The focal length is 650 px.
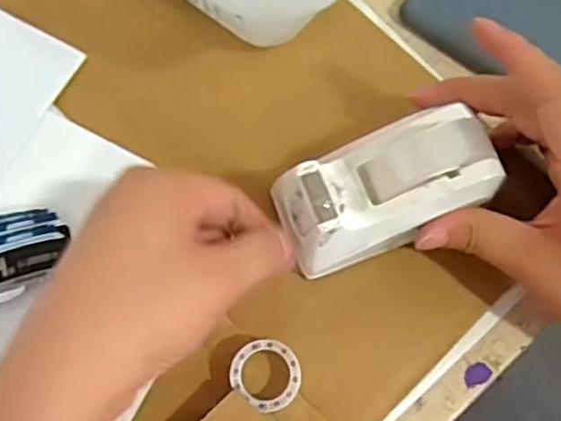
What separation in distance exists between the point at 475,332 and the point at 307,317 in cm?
9.1

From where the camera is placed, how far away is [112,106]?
0.38 metres

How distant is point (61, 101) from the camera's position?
0.38 m

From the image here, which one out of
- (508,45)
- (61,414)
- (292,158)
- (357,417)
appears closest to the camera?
(61,414)

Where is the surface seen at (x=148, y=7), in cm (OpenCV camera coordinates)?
(-8.0, -12.3, 39.5)

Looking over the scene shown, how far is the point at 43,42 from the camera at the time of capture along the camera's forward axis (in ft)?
1.27

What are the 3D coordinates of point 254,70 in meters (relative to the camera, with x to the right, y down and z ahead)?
(-0.015, -0.083, 0.387)

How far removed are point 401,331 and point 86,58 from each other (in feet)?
0.79

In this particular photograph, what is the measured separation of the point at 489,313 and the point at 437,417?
6.2 cm

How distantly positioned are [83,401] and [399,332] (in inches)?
7.07

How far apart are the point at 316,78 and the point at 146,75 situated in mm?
100

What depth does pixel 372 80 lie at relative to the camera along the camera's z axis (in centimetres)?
38.9

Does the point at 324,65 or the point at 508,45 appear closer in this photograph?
the point at 508,45

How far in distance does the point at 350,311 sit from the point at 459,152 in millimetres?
102

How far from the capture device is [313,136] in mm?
378

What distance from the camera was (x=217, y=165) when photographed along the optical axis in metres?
0.37

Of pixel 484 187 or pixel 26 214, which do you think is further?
pixel 26 214

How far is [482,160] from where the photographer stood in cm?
31.5

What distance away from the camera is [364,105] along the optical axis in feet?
1.26

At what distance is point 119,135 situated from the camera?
1.223ft

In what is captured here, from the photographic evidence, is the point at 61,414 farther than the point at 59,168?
No

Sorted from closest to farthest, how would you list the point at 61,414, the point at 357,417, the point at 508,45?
the point at 61,414, the point at 508,45, the point at 357,417

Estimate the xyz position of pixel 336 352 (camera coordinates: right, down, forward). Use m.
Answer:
(0.030, 0.075, 0.344)
